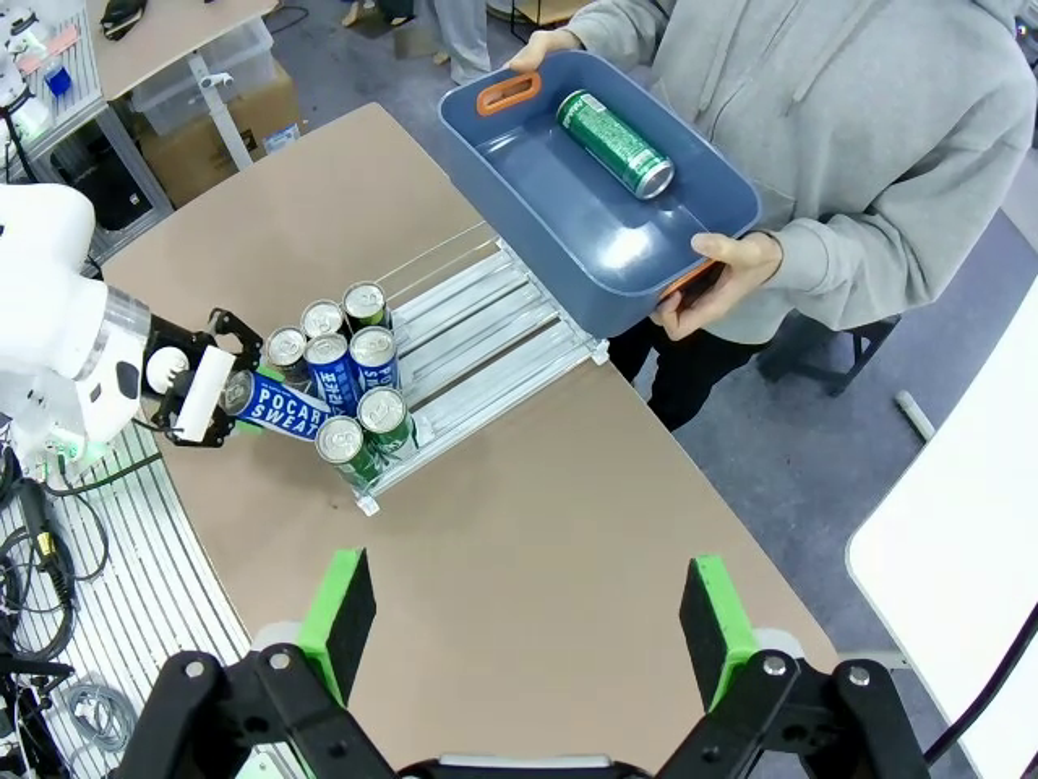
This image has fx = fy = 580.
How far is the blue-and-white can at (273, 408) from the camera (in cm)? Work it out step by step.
Physical span ~ 4.6 cm
Opposite edges: (267, 427), (282, 385)
Span in the image = sqrt((282 - 267)**2 + (427 - 385)**2) = 45 px
Depth = focal length * physical span / span in the image = 580 * 4.6 / 45 = 59.3 cm
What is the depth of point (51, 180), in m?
1.279
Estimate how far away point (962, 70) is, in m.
0.343
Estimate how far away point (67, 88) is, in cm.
122.4
